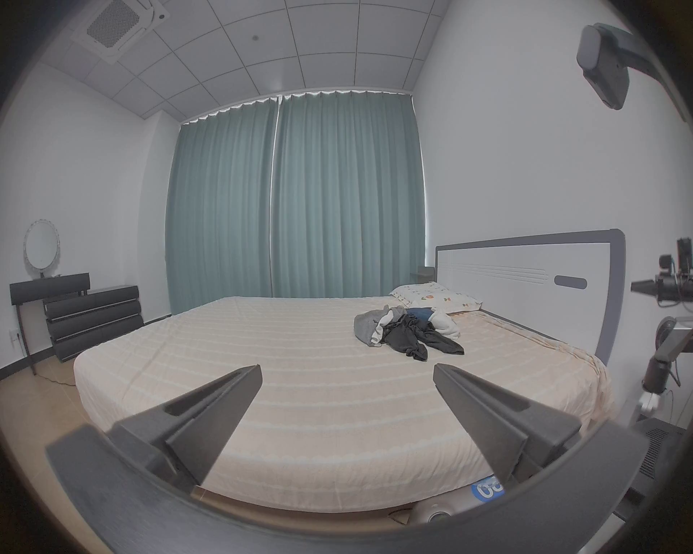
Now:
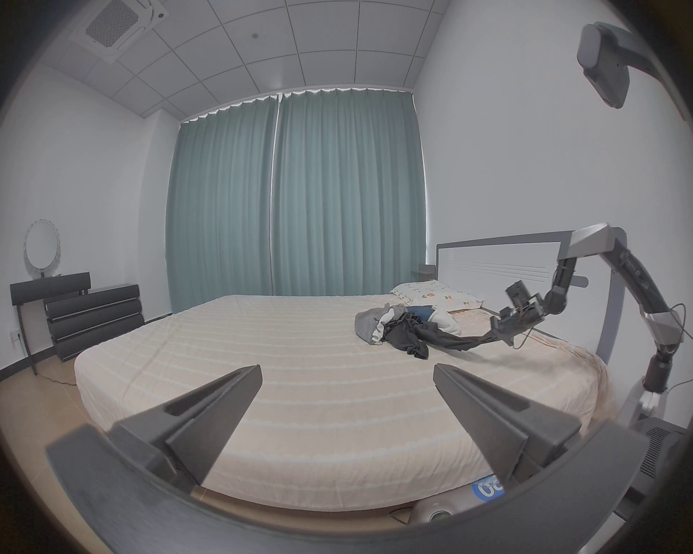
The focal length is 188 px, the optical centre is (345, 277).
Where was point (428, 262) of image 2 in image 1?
[427, 264]
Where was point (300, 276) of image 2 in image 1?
[299, 278]
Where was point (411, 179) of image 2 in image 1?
[410, 181]
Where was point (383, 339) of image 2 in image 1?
[383, 341]
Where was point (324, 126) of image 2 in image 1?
[324, 128]
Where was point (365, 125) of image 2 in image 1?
[365, 128]
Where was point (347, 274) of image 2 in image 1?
[346, 276]
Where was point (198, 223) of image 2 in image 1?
[198, 225]
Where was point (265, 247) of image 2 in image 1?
[265, 249]
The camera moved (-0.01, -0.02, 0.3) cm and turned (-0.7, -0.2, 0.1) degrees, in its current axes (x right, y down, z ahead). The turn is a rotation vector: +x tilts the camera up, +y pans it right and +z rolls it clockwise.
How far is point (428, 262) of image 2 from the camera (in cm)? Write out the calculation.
Match in image 1: (427, 264)
Lens distortion: small
Without the rotation = (427, 264) rotated by (0.7, 0.2, -0.1) degrees = (428, 262)
Disparity in x = 428 - 428 = 0 px, too small to triangulate
Estimated depth ≈ 193.6 cm
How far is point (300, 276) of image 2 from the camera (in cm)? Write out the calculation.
Match in image 1: (299, 278)
Lens distortion: small
Without the rotation = (299, 278) rotated by (0.7, 0.2, -0.1) degrees = (300, 276)
Disparity in x = 300 - 300 = 0 px, too small to triangulate
Estimated depth ≈ 200.8 cm
